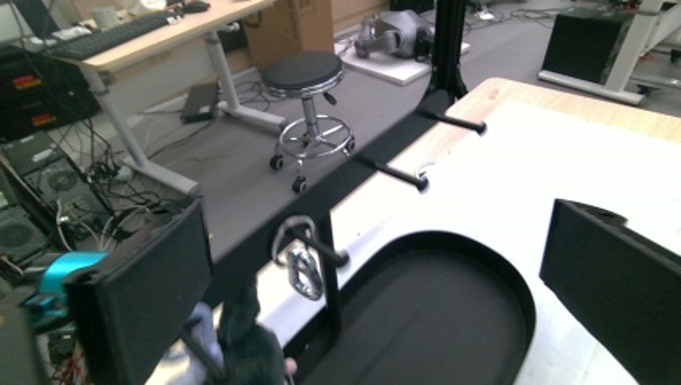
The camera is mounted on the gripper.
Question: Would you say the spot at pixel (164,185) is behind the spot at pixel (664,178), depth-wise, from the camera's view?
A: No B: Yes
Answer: B: Yes

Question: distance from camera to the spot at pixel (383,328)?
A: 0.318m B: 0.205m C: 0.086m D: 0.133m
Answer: A: 0.318m

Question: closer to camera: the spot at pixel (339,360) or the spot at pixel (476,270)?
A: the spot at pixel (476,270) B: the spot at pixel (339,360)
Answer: B: the spot at pixel (339,360)

